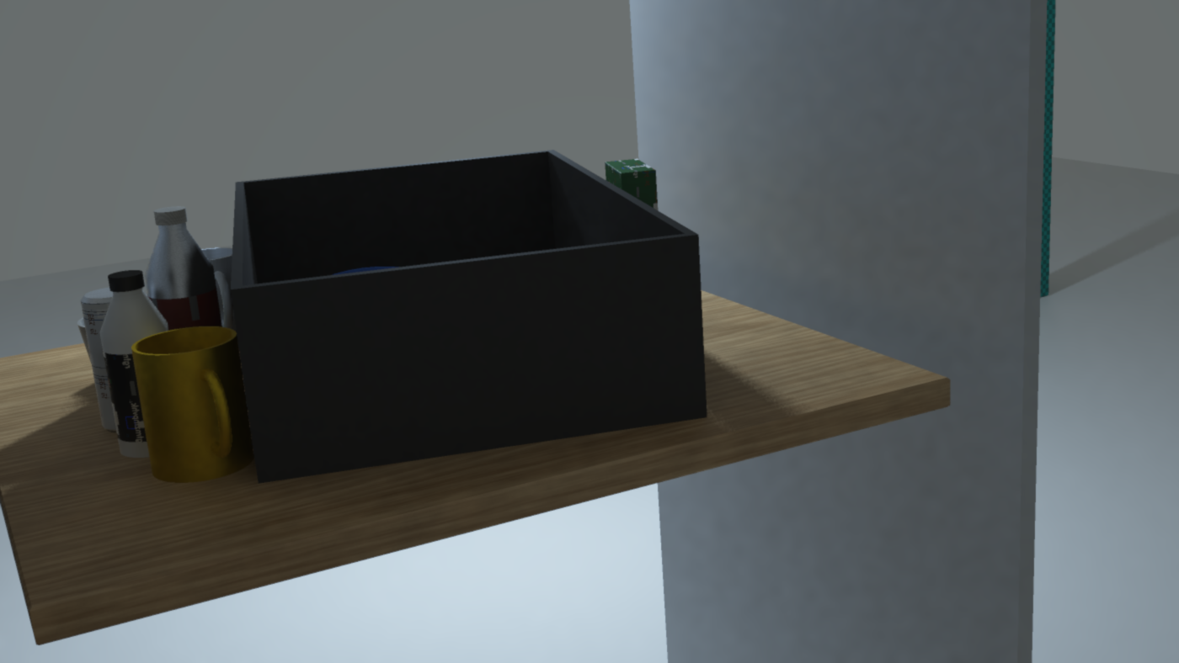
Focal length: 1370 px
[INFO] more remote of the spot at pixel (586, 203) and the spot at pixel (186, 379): the spot at pixel (586, 203)
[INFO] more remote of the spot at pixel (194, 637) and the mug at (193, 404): the spot at pixel (194, 637)
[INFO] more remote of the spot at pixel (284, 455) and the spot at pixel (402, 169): the spot at pixel (402, 169)
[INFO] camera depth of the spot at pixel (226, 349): 1.169m
